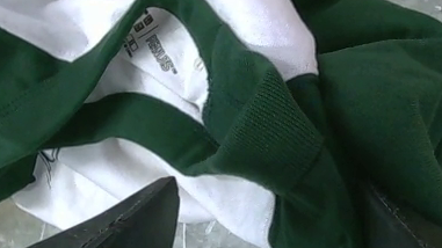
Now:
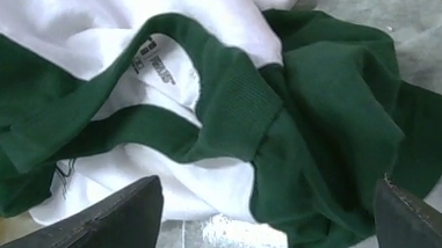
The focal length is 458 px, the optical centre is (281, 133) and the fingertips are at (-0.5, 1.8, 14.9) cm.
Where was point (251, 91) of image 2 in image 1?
[283, 126]
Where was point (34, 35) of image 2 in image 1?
[0, 4]
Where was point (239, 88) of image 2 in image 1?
[267, 121]
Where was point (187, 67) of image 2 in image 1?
[192, 55]
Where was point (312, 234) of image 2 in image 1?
out of view
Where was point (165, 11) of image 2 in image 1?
out of view
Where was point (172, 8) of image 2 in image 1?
out of view
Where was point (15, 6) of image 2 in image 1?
out of view
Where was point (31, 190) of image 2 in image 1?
[11, 178]
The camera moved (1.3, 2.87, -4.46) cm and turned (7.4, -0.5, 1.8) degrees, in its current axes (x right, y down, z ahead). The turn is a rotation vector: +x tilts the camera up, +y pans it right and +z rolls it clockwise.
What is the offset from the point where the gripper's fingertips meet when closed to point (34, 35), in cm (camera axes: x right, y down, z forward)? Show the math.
Same point in image 1: (0, 4)
Lens distortion: small
With the camera's turn undone = (0, 4) rotated by (-7.4, 0.5, -1.8) degrees = (10, 75)
Shift in y = 75 - 35 = 40 px
Pixels from centre = 75 - 133 = -58 px
Depth = (focal length × move down - pixels from centre × move ahead) / shift = (458 × 2.87 - (-58) × (-4.46)) / 40 = (1314.46 - 258.68) / 40 = 1055.78 / 40 = 26.4 cm
Right of the camera ≈ -14.4 cm
Down from the camera ≈ -5.7 cm
From the fingertips = (right, down, depth) - fingertips = (-14.4, -5.7, 26.4) - (-0.5, 1.8, 14.9) = (-13.9, -7.5, 11.5) cm
Would the fingertips close on that exact spot? no
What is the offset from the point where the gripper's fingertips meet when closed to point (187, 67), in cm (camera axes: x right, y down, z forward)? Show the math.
Same point in image 1: (192, 55)
Lens distortion: small
With the camera's turn undone = (192, 55) rotated by (-7.4, 0.5, -1.8) degrees = (196, 118)
Shift in y = 118 - 67 = 51 px
Pixels from centre = 118 - 133 = -15 px
Depth = (focal length × move down - pixels from centre × move ahead) / shift = (458 × 2.87 - (-15) × (-4.46)) / 51 = (1314.46 - 66.9) / 51 = 1247.56 / 51 = 24.5 cm
Right of the camera = (x - centre x) × depth / focal length = (187 - 281) × 24.5 / 458 = -5.0 cm
Down from the camera = (y - centre y) × depth / focal length = (67 - 133) × 24.5 / 458 = -3.5 cm
From the fingertips = (right, down, depth) - fingertips = (-5.0, -3.5, 24.5) - (-0.5, 1.8, 14.9) = (-4.5, -5.3, 9.6) cm
Would the fingertips close on that exact spot? no
